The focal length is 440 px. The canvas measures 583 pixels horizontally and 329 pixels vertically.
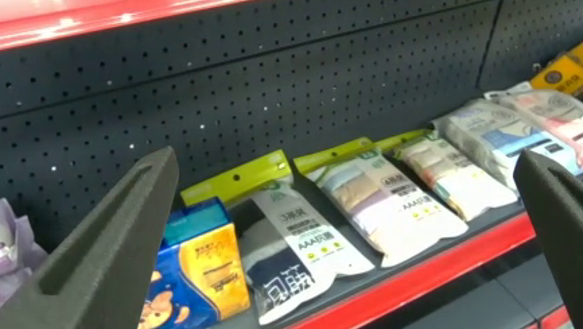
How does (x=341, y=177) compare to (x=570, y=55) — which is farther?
(x=570, y=55)

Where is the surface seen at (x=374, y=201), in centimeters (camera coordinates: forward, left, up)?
(60.7, -11.9, -5.3)

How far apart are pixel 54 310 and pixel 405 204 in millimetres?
562

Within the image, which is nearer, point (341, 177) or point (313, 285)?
point (313, 285)

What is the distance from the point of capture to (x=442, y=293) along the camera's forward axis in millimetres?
970

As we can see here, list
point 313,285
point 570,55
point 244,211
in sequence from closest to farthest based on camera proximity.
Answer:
point 313,285 < point 244,211 < point 570,55

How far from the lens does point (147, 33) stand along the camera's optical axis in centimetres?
53.4

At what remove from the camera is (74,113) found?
0.550m

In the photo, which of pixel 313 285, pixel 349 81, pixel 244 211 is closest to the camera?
pixel 313 285

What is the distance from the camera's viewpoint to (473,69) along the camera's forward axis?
2.629ft

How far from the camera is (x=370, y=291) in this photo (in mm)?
550

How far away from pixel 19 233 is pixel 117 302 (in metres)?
0.561

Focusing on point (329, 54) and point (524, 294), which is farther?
point (524, 294)

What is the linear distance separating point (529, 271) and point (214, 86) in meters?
0.869

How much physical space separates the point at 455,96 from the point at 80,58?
62.9cm

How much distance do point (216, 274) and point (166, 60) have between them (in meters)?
0.276

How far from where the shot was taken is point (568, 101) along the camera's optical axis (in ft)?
2.464

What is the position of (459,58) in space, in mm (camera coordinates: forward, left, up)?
(769, -301, 187)

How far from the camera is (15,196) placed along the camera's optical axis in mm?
575

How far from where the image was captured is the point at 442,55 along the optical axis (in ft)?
2.459

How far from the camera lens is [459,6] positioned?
2.315 ft

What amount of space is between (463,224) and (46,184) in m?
0.555

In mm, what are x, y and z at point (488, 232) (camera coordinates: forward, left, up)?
(597, -279, -97)
